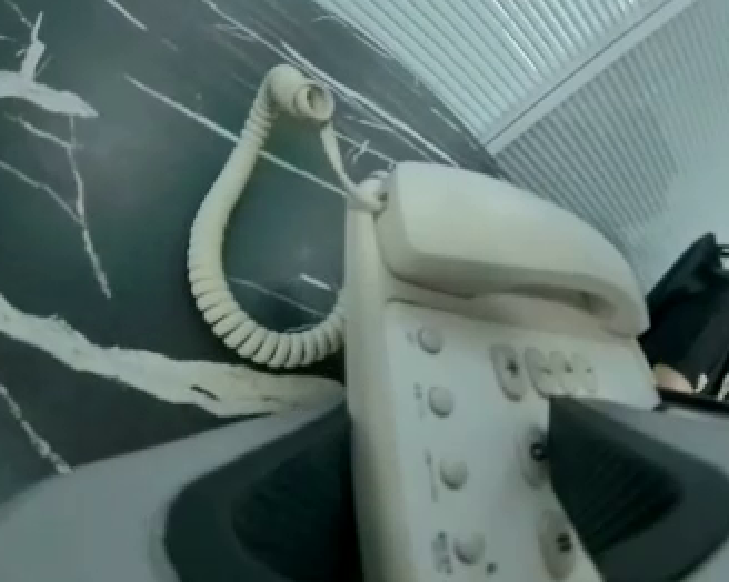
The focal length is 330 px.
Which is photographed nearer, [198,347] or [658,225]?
[198,347]

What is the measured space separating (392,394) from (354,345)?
1.9cm

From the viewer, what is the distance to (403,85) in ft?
1.50

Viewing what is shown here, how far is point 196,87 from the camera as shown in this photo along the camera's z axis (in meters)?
0.20

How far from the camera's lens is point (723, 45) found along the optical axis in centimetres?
33.9

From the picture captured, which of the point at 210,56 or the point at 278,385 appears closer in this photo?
the point at 278,385

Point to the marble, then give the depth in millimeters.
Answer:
(243,256), 170 millimeters

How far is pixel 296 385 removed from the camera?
156 mm

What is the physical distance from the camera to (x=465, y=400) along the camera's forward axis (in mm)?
94

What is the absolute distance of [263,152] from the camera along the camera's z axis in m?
0.21

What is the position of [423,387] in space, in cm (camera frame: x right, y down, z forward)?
(1.5, 2.7, 9.0)

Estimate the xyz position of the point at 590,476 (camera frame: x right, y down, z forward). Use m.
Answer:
(0.055, 0.051, 0.070)

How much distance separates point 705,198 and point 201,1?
1.26 meters

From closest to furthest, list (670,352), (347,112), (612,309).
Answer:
(612,309), (347,112), (670,352)

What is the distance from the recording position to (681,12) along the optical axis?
0.33m

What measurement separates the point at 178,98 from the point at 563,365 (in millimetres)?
249

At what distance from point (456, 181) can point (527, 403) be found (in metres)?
0.08

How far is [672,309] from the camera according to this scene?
23.13 inches
